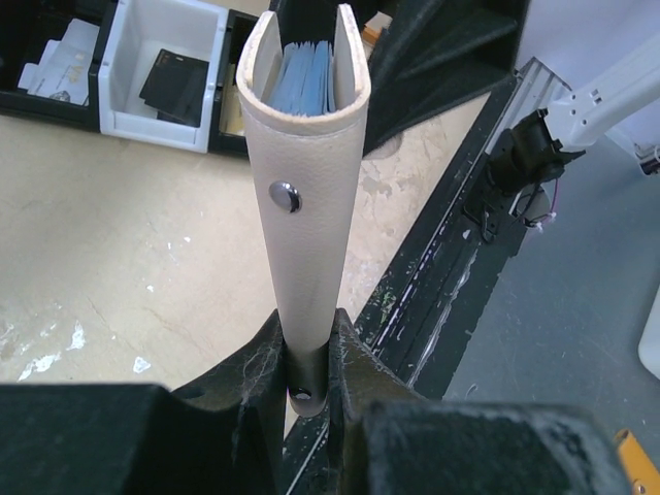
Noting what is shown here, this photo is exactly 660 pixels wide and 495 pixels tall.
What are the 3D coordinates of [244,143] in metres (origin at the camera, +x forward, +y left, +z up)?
(0.499, 0.112, 0.133)

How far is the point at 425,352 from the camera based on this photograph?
1.746ft

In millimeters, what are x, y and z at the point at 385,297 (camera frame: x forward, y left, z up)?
(546, -68, -63)

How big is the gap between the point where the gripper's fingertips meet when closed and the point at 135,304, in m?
0.38

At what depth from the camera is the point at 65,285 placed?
43.5 centimetres

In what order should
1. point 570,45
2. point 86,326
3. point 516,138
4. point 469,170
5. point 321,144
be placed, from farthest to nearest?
point 570,45 → point 469,170 → point 516,138 → point 86,326 → point 321,144

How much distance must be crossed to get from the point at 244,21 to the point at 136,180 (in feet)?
0.81

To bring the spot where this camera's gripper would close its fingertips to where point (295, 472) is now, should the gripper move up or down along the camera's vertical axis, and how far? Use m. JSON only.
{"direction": "down", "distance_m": 0.026}

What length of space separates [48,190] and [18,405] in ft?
1.74

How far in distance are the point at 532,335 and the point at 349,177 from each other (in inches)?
23.90

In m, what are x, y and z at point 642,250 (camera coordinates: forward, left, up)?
(0.710, -0.552, 0.002)

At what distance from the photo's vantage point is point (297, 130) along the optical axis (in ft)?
0.20

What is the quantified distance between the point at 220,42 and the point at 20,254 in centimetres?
33.4

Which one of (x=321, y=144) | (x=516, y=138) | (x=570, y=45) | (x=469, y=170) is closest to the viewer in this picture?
(x=321, y=144)

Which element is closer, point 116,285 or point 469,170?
point 116,285

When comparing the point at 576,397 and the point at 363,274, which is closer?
the point at 363,274

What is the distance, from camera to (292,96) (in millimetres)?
81

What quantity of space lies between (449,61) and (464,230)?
48.3 centimetres

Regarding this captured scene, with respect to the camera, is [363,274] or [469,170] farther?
[469,170]

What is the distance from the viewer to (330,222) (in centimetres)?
7.8

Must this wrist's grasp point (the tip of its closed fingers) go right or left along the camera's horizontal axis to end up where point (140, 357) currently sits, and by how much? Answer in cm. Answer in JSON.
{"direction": "left", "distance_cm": 20.5}

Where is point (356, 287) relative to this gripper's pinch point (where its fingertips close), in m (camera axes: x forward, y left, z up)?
(0.389, -0.036, -0.023)

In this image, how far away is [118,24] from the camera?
1.496 ft

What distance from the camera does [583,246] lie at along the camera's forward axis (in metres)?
0.67

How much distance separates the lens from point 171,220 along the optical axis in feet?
1.60

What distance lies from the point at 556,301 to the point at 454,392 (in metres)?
0.23

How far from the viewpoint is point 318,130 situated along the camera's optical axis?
6.2 cm
